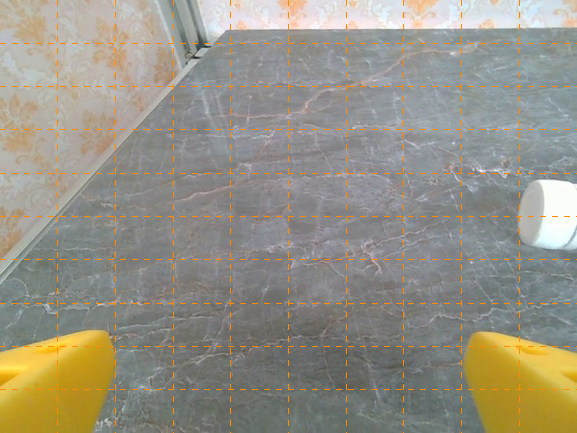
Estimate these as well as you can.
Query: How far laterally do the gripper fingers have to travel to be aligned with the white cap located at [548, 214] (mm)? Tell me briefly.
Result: Close to 116 millimetres right.
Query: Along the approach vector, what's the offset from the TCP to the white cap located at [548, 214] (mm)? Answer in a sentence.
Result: It's 75 millimetres.
